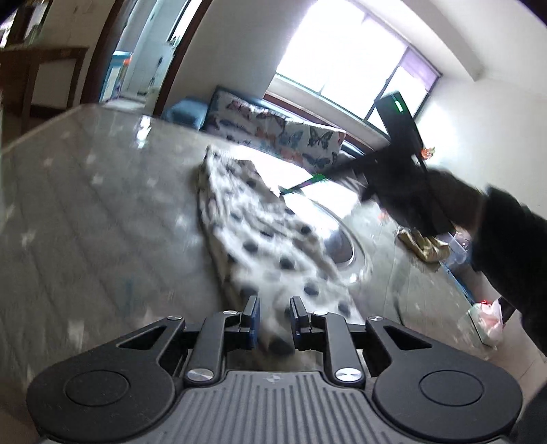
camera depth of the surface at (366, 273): 438 millimeters
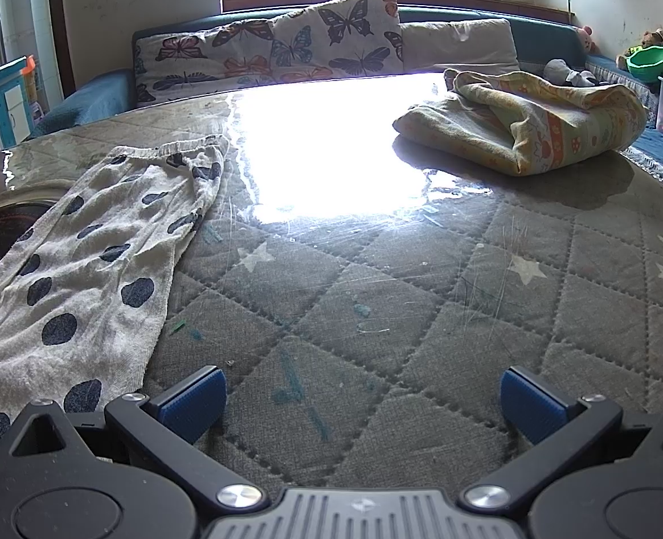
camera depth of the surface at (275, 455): 137 millimeters
